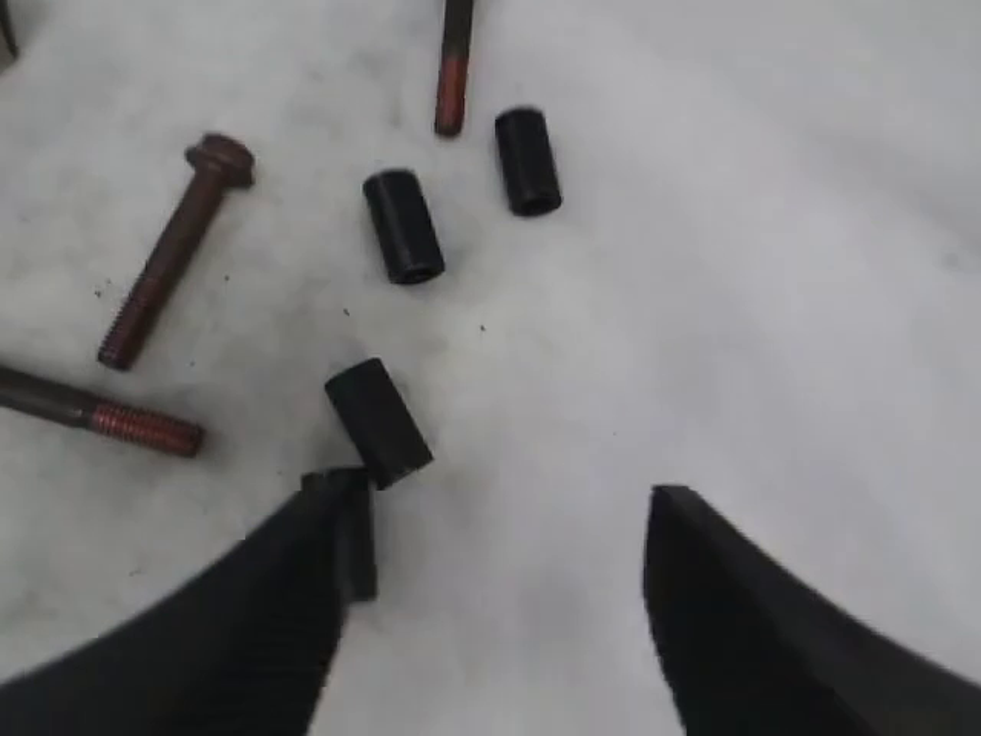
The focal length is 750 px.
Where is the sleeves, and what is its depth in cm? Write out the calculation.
Position in the image: (402, 224)
Endpoints: (388, 171), (419, 283)
Apparent size = sqrt((419 - 388)^2 + (283 - 171)^2) = 116 px
Physical size ≈ 3.5 cm
Depth = focal length * physical size / apparent size = 750 * 3.5 / 116 = 22.6 cm
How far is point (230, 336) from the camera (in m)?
0.217
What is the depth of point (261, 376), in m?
0.216
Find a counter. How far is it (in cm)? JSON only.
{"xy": [767, 230], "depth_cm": 28.2}
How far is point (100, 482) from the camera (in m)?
0.197
